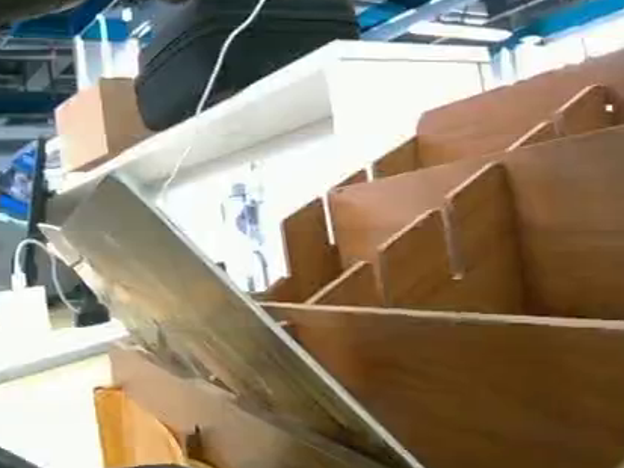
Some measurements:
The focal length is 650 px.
what is distance of point column 407, row 295 to the camera 17.6cm
Which sits further from the lens, point column 287, row 290 or point column 429, row 236? point column 287, row 290
Estimate the real-world distance between point column 77, row 174 and point column 216, row 11. 54.7cm
What depth would a depth sensor at the camera report for point column 259, row 36? 67.9cm
Quick one: point column 77, row 174 nearer the lens than point column 606, row 302? nope
Depth of point column 216, row 11 from the viewer? 66.9cm
